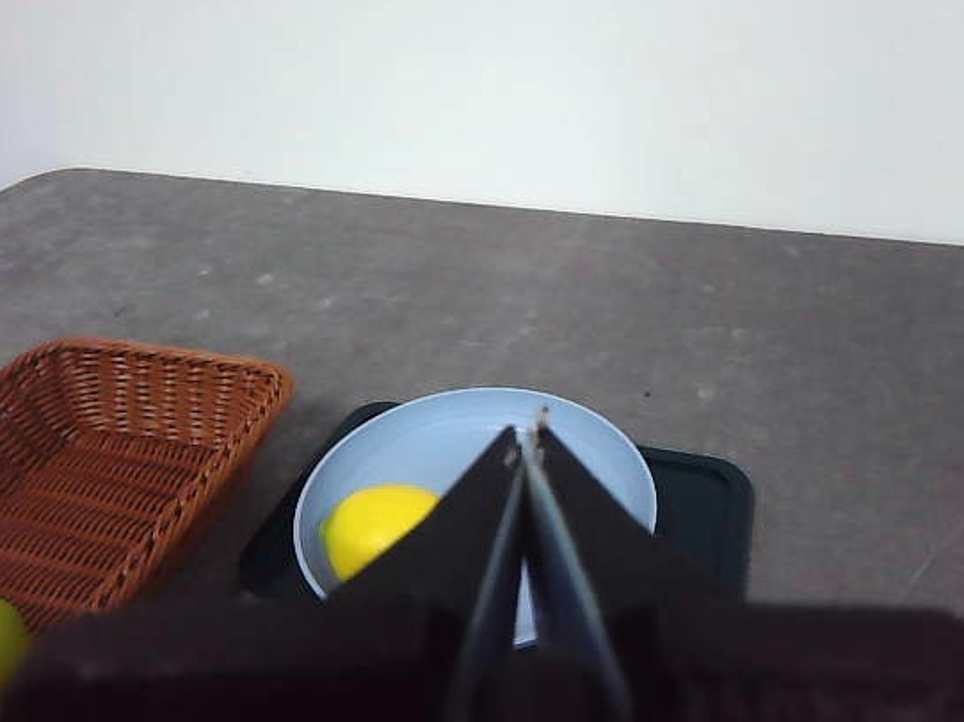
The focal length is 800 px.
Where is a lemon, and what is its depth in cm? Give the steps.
Location: (374, 516)
Edge pixels: (328, 553), (413, 485)
Size in the image = sqrt((413 - 328)^2 + (553 - 485)^2) = 109 px
Actual size ≈ 5.2 cm
Depth = focal length * actual size / size in the image = 800 * 5.2 / 109 = 38.2 cm
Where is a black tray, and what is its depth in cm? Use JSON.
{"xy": [701, 489], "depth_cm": 48.2}
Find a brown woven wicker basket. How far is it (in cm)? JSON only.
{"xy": [89, 459], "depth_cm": 51.8}
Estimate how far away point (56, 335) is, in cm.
66.1
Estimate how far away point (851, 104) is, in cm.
71.5
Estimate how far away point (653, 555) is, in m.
0.088
